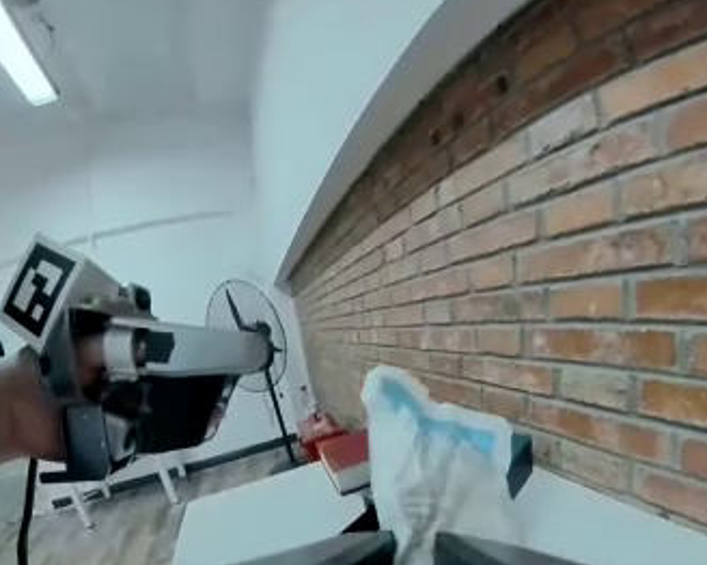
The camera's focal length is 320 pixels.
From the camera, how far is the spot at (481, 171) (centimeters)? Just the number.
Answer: 53.8
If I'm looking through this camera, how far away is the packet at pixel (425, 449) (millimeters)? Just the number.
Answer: 101
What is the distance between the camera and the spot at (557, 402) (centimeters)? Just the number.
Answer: 39.4
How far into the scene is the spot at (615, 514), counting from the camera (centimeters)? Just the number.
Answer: 25.3
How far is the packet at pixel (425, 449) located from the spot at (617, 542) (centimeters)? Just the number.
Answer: 36.6
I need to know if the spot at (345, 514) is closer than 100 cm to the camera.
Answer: yes
